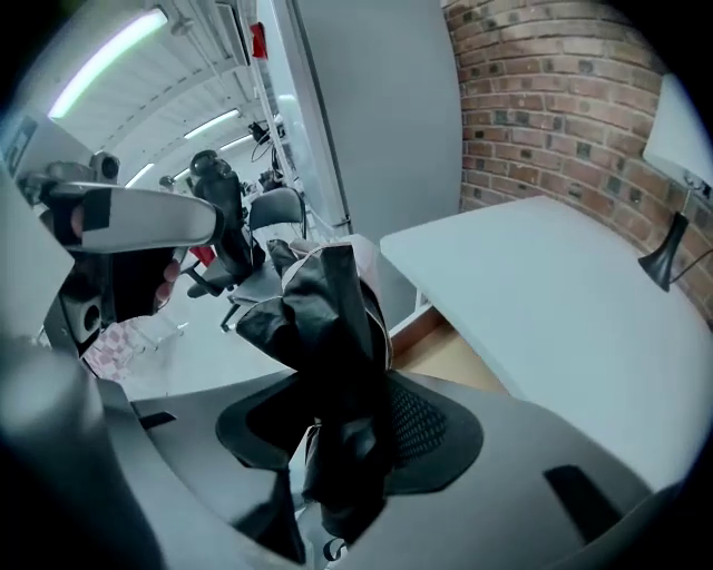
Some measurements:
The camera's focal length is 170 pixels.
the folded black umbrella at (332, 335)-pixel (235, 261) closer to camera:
the folded black umbrella at (332, 335)
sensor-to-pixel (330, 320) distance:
8 cm
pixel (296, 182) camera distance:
81 cm
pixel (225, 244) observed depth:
86 cm
